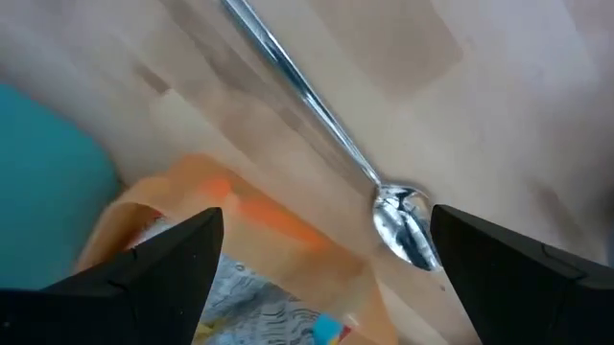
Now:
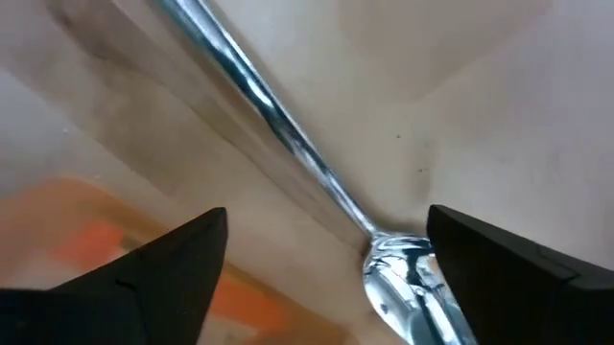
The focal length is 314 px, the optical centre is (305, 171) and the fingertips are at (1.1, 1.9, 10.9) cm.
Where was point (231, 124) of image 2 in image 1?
[298, 121]
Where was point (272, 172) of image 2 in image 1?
[321, 149]
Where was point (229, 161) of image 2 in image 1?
[295, 142]
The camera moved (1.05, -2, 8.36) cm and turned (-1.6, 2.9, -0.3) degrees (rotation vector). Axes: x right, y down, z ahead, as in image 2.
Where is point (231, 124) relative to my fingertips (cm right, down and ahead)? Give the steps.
Same point in image 1: (298, 121)
Lens distortion: small
Without the rotation = (298, 121) rotated by (1.6, -2.9, 0.3) degrees = (282, 112)
Shift in x = 282 − 231 = 51 px
Pixels from centre = 282 − 305 = -23 px
Depth = (focal length × move right − pixels from centre × move ahead) ÷ shift = (314 × 1.05 − (-23) × 8.36) ÷ 51 = (329.7 − (-192.28)) ÷ 51 = 521.98 ÷ 51 = 10.2 cm
Right of the camera = (x − centre x) × depth ÷ focal length = (231 − 305) × 10.2 ÷ 314 = -2.4 cm
Down from the camera = (y − centre y) × depth ÷ focal length = (124 − 171) × 10.2 ÷ 314 = -1.5 cm
Offset = (right, down, depth) − fingertips = (-2.4, -1.5, 10.2) − (1.1, 1.9, 10.9) = (-3.5, -3.4, -0.7) cm
Between the fingers? no
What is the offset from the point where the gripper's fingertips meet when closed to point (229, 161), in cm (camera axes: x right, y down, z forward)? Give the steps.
Same point in image 1: (295, 142)
Lens distortion: small
Without the rotation = (295, 142) rotated by (1.6, -2.9, 0.3) degrees = (279, 133)
Shift in x = 279 − 229 = 50 px
Pixels from centre = 279 − 305 = -26 px
Depth = (focal length × move right − pixels from centre × move ahead) ÷ shift = (314 × 1.05 − (-26) × 8.36) ÷ 50 = (329.7 − (-217.36)) ÷ 50 = 547.06 ÷ 50 = 10.9 cm
Right of the camera = (x − centre x) × depth ÷ focal length = (229 − 305) × 10.9 ÷ 314 = -2.6 cm
Down from the camera = (y − centre y) × depth ÷ focal length = (161 − 171) × 10.9 ÷ 314 = -0.3 cm
Offset = (right, down, depth) − fingertips = (-2.6, -0.3, 10.9) − (1.1, 1.9, 10.9) = (-3.7, -2.2, 0.0) cm
Between the fingers? no
